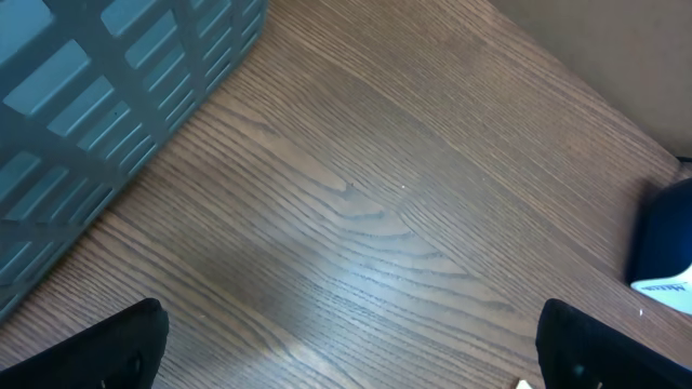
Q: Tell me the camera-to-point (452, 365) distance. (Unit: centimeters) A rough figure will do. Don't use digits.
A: twenty-nine centimetres
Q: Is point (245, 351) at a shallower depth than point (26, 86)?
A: no
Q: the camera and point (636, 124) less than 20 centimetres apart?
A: no
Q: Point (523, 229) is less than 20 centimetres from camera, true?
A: no
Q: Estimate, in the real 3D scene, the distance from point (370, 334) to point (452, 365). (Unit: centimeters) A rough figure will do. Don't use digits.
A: eight centimetres
